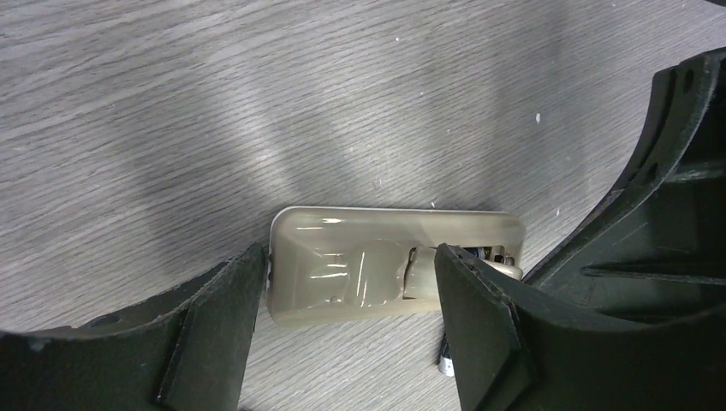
Operator: Which is nearest the camera out of pixel [625, 28] and pixel [694, 192]?
Robot: pixel [694, 192]
Operator: Which is nearest the camera out of pixel [534, 19] and pixel [405, 216]?
Robot: pixel [405, 216]
Operator: Is pixel [193, 211] at a shallower depth than pixel [477, 314]? True or false?
Robot: false
Operator: What depth would a depth sensor at the camera report for pixel [9, 187]?
Robot: ~11.5 cm
